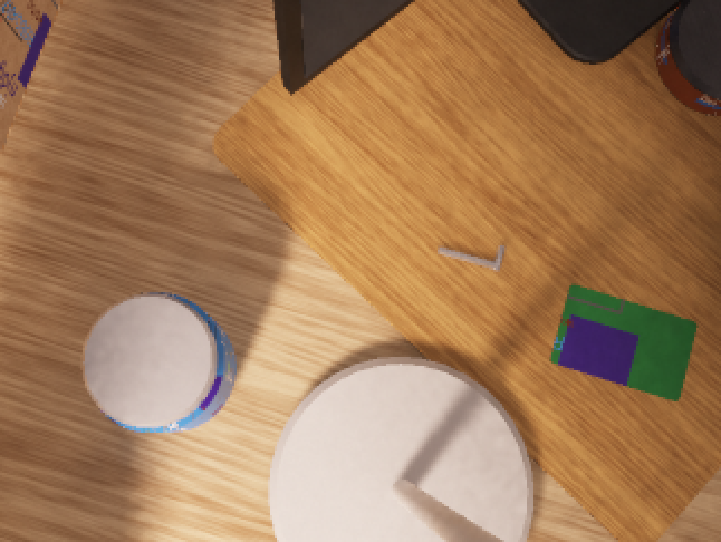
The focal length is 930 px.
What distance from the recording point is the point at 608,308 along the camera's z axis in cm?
60.9

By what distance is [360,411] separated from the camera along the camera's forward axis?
22.61 inches

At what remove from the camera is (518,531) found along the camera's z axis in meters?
0.567

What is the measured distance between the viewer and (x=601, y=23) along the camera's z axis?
24.87 inches

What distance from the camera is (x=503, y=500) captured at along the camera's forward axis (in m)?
0.569

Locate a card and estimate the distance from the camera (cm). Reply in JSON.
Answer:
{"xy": [623, 342], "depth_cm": 60.6}

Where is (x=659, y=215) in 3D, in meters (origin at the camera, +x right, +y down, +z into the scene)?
(0.198, -0.037, 0.622)

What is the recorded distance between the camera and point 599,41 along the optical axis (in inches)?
24.78

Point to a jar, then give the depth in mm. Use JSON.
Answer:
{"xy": [157, 364], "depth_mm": 496}

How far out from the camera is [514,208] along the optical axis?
2.028 feet

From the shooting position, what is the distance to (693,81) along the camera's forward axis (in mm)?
604
